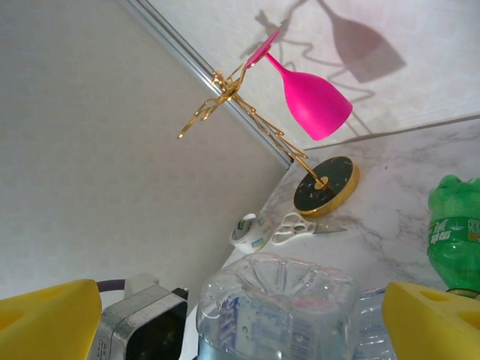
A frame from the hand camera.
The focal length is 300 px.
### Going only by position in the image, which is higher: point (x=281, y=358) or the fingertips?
the fingertips

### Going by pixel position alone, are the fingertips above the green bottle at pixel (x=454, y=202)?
no

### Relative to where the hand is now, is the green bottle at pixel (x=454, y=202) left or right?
right

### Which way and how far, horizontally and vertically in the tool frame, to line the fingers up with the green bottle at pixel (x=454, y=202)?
9.3 in to the right and 3.3 in down

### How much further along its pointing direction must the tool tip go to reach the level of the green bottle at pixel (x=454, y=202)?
8.7 in

